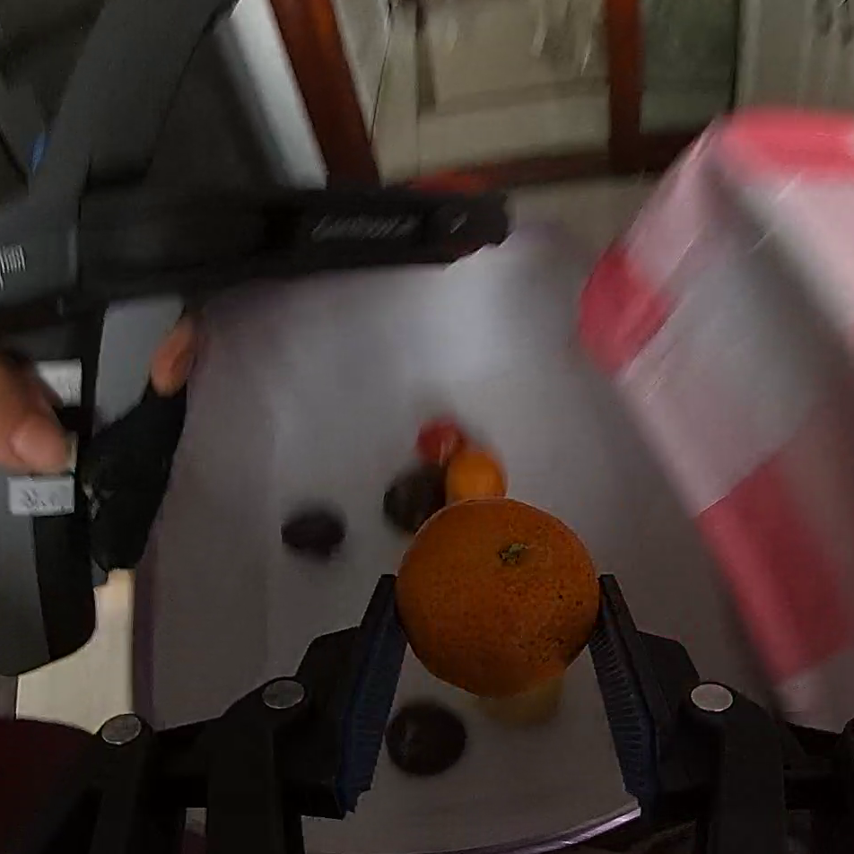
Query: If the robot must leave behind whichever item appears nearer the top of the photo, which of the small red tomato at [440, 437] or the orange at [495, 595] does it take?
A. the small red tomato
B. the orange
Result: B.
Query: To focus on the small red tomato at [440, 437] instead of the orange at [495, 595], should a photographer set the lens farther or nearer?
A. farther
B. nearer
Result: A.
Query: In a depth visualization where nearer surfaces are drawn brighter, which would appear brighter, the orange at [495, 595] or the small red tomato at [440, 437]?
A. the orange
B. the small red tomato
Result: A.
Query: Plotting raw top-origin pixel (x, y) centers on a standard y-up chart, which point sits nearer the chart's bottom, the small red tomato at [440, 437] or the orange at [495, 595]?
A. the orange
B. the small red tomato
Result: B.
